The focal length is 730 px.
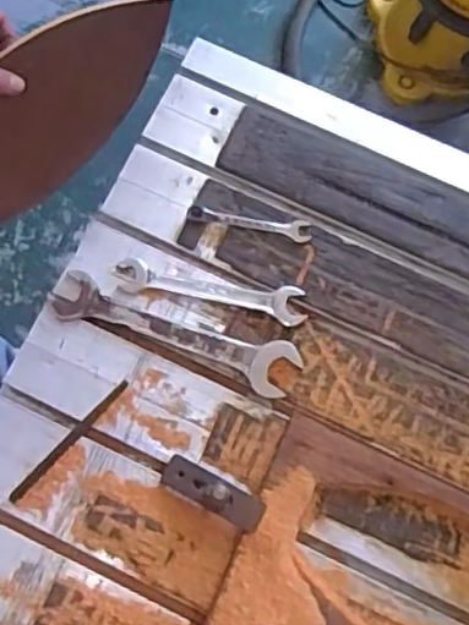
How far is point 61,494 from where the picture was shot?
69.3 cm

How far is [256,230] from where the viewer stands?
0.78 metres

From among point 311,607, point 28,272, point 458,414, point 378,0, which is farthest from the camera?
point 378,0

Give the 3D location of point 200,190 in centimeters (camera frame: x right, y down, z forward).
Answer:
(-3.8, -13.4, 78.2)

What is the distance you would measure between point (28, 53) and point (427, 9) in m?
1.19

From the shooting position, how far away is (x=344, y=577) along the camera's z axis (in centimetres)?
71.0

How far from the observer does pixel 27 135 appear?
626 millimetres

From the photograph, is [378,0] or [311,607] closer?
[311,607]

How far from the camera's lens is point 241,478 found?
713mm

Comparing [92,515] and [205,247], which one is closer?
[92,515]

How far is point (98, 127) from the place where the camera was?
638 millimetres

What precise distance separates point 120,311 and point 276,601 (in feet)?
0.98

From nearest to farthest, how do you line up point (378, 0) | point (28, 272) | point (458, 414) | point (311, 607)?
point (311, 607)
point (458, 414)
point (28, 272)
point (378, 0)

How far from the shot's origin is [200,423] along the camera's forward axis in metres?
0.72

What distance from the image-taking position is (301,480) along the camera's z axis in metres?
0.70

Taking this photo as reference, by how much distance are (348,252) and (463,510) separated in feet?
0.89

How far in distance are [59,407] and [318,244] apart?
1.032ft

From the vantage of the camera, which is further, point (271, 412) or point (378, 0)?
point (378, 0)

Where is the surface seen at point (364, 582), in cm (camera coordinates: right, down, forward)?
(11.8, 24.5, 71.0)

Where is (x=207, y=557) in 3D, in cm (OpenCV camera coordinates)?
(-2.6, 21.9, 69.0)

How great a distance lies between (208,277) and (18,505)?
0.28m

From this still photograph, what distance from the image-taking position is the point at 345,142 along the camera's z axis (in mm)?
814

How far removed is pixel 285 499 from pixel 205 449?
0.09 m
